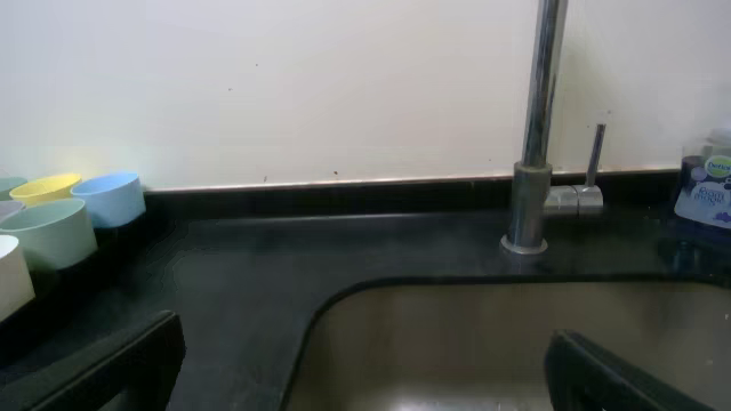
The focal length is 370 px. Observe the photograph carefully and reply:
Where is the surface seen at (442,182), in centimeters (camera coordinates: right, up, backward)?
(9.0, 3.2, -43.8)

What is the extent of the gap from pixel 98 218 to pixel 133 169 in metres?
0.087

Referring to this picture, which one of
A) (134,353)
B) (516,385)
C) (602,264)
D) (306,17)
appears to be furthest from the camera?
(306,17)

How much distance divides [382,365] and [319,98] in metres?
0.300

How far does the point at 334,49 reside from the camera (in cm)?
41.1

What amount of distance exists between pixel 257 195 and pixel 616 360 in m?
0.441

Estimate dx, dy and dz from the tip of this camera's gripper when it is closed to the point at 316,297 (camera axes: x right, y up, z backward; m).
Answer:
(-0.044, -0.050, -0.236)

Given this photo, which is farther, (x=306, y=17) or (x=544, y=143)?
(x=306, y=17)

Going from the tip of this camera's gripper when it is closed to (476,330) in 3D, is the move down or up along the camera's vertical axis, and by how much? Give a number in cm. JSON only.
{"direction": "down", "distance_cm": 6.4}

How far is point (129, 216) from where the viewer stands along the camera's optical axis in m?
0.448

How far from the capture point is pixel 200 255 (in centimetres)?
41.5

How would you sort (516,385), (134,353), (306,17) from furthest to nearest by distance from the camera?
1. (306,17)
2. (516,385)
3. (134,353)

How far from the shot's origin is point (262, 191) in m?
0.470

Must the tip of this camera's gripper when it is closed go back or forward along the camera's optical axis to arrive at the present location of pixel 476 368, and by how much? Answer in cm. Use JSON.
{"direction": "forward", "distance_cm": 16.2}

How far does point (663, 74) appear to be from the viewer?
1.258 feet

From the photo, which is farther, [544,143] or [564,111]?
[564,111]

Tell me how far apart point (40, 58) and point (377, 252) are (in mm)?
461

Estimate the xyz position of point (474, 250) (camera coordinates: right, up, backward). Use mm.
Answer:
(106, -40, -364)

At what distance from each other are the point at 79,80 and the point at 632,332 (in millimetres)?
620

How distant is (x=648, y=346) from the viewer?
25.7cm

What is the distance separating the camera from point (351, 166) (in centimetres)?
46.5

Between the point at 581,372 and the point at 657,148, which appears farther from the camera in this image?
the point at 657,148

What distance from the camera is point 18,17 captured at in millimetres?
423

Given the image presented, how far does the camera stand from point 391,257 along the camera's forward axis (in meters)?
0.370

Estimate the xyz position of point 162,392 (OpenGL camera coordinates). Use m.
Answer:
(-0.049, -0.044, -0.089)

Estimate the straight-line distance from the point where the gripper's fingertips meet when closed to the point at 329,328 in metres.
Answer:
0.219

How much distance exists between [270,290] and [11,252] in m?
0.228
